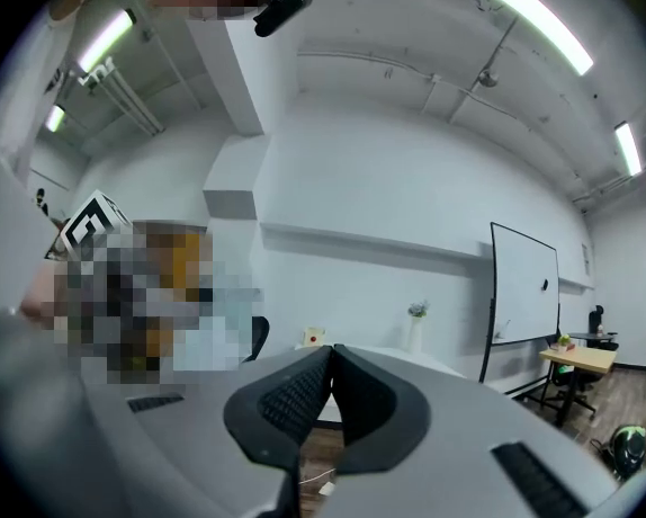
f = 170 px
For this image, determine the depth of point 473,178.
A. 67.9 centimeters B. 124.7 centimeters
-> B
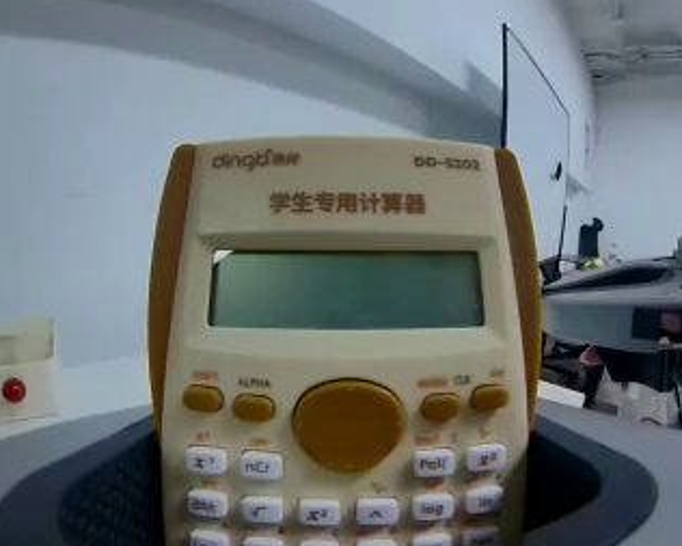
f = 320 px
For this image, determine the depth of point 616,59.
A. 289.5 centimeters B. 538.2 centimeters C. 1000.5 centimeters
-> A
